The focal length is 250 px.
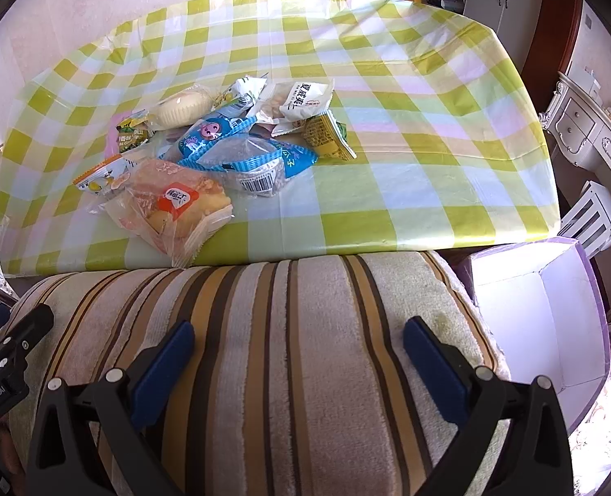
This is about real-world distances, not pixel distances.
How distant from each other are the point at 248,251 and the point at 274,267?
33 millimetres

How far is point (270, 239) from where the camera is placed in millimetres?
184

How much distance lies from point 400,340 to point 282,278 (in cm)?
7.2

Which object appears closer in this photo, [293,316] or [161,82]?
[293,316]

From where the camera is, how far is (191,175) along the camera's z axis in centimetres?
15.8

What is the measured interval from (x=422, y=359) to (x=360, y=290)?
5.3 cm

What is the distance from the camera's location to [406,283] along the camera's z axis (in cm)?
13.8

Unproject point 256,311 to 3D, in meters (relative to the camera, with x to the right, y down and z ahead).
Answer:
(-0.023, 0.030, 0.118)

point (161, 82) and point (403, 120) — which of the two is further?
point (161, 82)

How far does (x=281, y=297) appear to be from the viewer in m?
0.126

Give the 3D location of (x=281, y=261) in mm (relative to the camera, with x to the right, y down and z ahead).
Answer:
(-17, 10, 180)

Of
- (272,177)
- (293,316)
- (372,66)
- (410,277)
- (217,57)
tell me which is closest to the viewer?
(293,316)

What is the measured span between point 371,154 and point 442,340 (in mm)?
187

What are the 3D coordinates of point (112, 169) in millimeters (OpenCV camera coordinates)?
(-173, -72, 171)

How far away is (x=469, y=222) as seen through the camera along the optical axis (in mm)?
193

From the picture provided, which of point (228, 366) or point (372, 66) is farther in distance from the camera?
point (372, 66)

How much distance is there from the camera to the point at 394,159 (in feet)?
0.752

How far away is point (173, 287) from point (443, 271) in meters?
0.183

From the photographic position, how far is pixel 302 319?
113 mm

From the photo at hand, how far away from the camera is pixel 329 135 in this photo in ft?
0.605

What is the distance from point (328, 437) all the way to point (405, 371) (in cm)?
4.3

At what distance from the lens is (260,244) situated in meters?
0.182

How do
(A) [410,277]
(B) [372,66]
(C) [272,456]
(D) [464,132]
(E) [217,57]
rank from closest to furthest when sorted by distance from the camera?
(C) [272,456]
(A) [410,277]
(D) [464,132]
(B) [372,66]
(E) [217,57]
